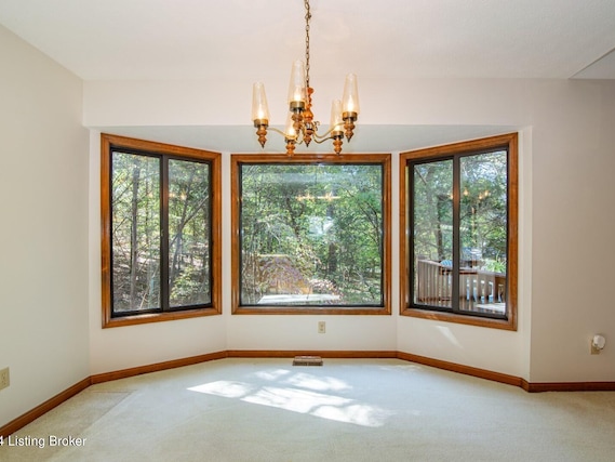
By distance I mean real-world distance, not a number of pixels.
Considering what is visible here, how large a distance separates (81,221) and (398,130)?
2827mm

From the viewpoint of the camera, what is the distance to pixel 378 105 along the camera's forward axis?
286 cm

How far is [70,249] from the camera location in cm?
277

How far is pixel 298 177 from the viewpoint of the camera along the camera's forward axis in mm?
3784

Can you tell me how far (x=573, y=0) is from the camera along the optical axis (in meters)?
1.90

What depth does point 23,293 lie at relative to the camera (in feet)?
7.65

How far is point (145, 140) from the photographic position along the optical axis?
322 cm

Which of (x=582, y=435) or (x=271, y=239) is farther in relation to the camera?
(x=271, y=239)

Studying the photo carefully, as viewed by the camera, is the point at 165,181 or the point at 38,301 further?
the point at 165,181

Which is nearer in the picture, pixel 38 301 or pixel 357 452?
pixel 357 452

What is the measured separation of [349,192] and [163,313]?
230 cm

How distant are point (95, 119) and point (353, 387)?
3.15 meters

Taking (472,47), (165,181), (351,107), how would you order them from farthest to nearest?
1. (165,181)
2. (472,47)
3. (351,107)

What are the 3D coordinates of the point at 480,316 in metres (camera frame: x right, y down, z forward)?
(1.64, 0.81, 3.22)

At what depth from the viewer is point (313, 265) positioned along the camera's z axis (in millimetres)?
3812

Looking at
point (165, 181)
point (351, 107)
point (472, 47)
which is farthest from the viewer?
point (165, 181)

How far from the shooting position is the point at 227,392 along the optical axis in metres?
2.80

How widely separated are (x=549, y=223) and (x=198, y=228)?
3.28 meters

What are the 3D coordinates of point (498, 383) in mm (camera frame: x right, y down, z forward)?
(1691, 1346, 3000)

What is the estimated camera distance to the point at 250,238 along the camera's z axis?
377cm

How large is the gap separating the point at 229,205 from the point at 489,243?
2627mm

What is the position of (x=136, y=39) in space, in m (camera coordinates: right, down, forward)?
(-1.15, -1.29, 2.30)

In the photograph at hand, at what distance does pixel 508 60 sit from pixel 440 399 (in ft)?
8.73
